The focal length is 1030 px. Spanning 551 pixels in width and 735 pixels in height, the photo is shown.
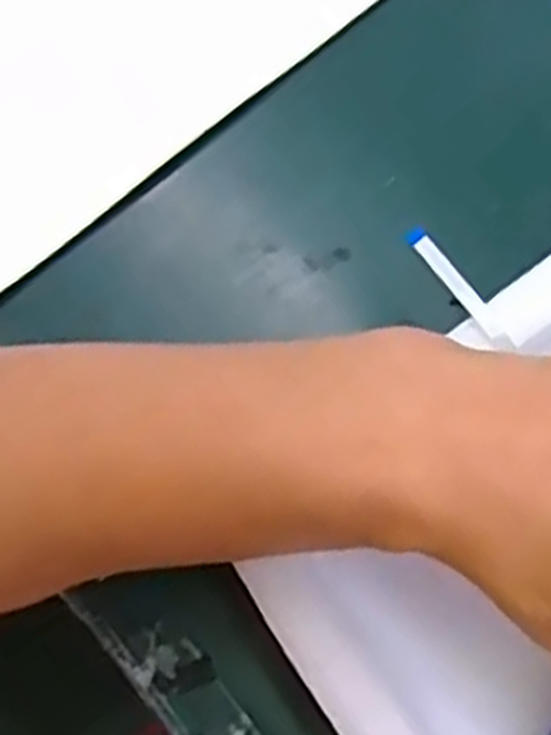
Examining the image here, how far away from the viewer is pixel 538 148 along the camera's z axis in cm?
41.5

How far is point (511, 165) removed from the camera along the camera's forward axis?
16.36 inches

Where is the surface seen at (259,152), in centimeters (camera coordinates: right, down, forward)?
(-0.7, -8.8, 42.0)

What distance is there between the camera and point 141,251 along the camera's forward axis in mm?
421

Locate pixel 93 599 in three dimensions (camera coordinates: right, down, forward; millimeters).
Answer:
(-61, 78, 367)

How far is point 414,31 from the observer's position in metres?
0.43

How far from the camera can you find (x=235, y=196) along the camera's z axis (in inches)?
16.55

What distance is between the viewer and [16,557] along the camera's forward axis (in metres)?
0.34

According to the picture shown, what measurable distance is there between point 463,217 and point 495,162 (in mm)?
27

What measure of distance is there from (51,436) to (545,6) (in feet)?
0.92

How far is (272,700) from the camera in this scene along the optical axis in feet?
1.19

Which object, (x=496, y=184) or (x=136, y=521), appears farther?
(x=496, y=184)

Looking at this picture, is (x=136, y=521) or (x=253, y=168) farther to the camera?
(x=253, y=168)

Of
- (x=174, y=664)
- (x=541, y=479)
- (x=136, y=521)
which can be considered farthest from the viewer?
(x=174, y=664)

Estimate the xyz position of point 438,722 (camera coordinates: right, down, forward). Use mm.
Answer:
(51, 110, 329)

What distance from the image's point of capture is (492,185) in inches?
16.43

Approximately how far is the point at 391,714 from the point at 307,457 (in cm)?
10.1

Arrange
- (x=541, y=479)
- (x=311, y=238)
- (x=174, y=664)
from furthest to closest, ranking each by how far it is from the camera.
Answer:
(x=311, y=238) > (x=174, y=664) > (x=541, y=479)

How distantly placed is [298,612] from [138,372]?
92mm

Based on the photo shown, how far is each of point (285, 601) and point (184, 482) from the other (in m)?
0.06

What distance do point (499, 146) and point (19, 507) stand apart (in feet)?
0.76

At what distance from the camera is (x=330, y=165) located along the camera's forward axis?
16.40 inches

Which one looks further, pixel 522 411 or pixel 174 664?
pixel 174 664
